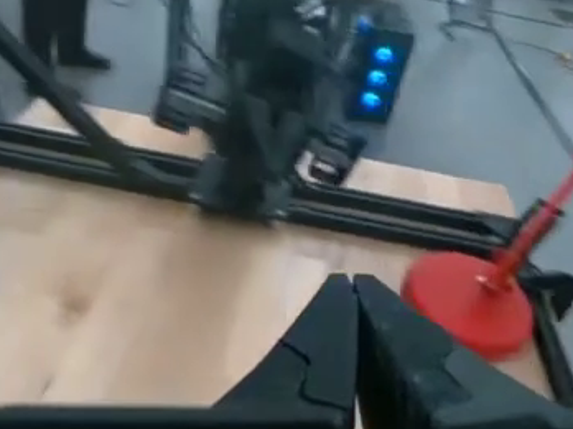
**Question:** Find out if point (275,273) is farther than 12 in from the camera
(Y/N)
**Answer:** Y.

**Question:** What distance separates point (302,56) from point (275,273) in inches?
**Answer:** 10.4 in.

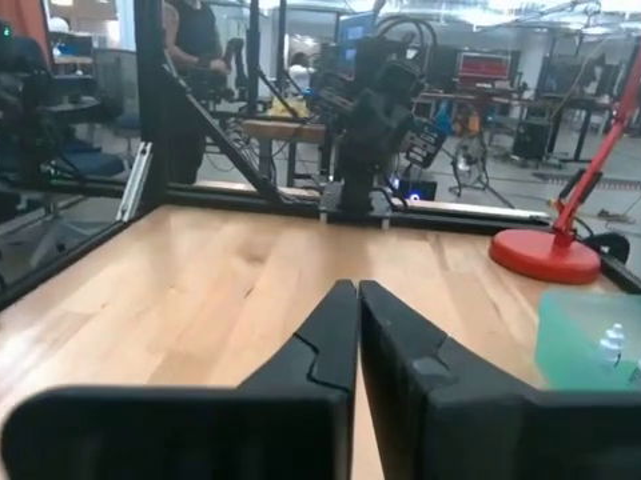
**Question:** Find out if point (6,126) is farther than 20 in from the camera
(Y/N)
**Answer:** Y.

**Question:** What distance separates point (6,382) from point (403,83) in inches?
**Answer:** 21.3 in.

